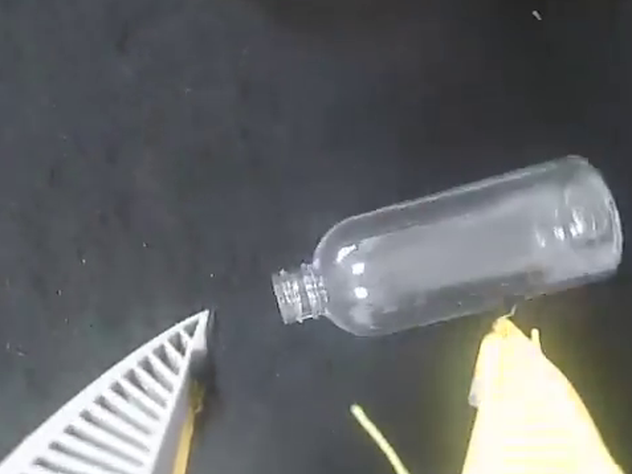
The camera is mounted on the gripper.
[request] Is distance camera to the point at (237,444) smaller than 50 centimeters?
[reply] yep
[request] Is distance camera to the point at (591,73) smaller than 10 centimeters?
[reply] nope
[request] Is distance camera to the point at (415,101) smaller than 12 centimeters?
[reply] nope
[request] Is distance camera to the uncapped bottle at pixel (464,246) smaller than 9 centimeters?
[reply] nope
[request] Is distance camera to the point at (292,118) smaller than 11 centimeters?
[reply] nope
[request] Is distance camera to the point at (577,17) smaller than 50 centimeters?
[reply] yep
[request] what depth is the point at (208,32) at
[reply] 23.1 centimeters
